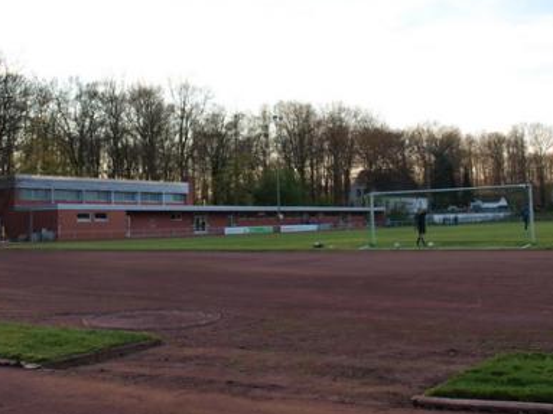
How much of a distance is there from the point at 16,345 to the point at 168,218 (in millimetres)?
65462

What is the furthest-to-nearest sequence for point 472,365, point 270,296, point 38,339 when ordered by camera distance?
1. point 270,296
2. point 38,339
3. point 472,365

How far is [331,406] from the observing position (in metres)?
7.42

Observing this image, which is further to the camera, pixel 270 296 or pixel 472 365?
pixel 270 296

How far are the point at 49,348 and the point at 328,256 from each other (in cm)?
2221

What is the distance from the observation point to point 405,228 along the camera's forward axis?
6987cm

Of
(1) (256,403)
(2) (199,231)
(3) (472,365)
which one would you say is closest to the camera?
(1) (256,403)

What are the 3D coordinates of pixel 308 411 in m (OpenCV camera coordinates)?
(0.31, 2.01, 7.19)

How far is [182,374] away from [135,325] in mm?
4373

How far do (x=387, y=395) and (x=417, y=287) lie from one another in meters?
10.3

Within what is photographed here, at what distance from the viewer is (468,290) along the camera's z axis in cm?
1687

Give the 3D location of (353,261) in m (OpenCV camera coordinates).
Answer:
(2.91, 2.08, 27.69)

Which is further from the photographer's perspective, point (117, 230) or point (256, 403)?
point (117, 230)

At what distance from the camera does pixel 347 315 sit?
45.3 ft

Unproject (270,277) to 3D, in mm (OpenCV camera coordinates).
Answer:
(-180, 2128, 21875)

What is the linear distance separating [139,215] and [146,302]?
57393 millimetres

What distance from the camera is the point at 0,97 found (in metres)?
62.2

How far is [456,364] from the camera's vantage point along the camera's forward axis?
30.3 feet

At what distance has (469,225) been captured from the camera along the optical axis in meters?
64.7

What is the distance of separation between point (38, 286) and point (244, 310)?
29.2 ft

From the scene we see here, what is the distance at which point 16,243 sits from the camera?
60.4m

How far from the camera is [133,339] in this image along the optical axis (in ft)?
36.8
